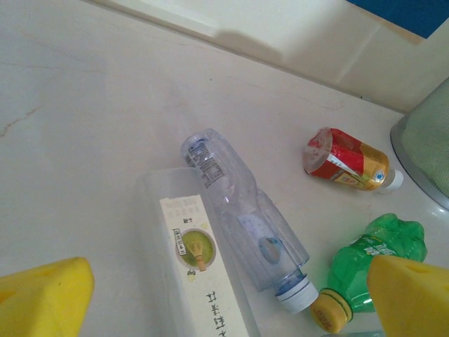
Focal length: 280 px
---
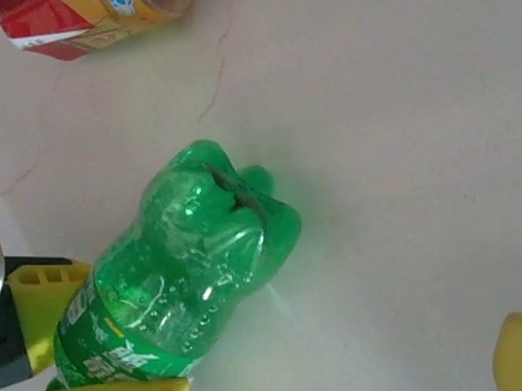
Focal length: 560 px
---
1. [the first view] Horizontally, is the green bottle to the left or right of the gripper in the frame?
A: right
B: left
A
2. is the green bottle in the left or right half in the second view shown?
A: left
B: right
A
